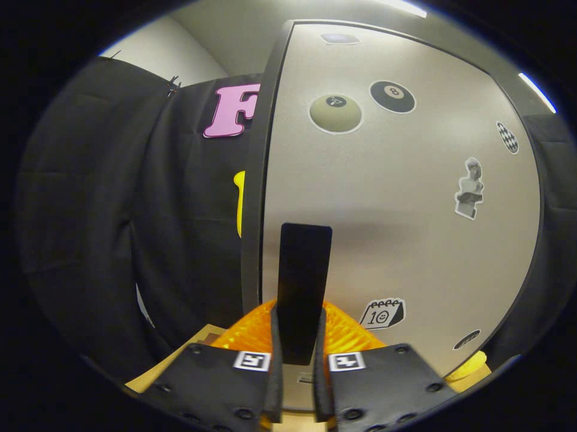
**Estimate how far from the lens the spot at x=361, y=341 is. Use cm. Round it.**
about 7 cm

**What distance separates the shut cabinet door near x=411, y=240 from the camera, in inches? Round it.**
about 5 in

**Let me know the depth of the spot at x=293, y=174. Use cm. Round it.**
about 14 cm

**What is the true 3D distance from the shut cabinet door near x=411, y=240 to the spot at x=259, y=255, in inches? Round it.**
about 5 in

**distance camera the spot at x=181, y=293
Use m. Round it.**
about 0.67 m

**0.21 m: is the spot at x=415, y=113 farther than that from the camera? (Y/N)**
N

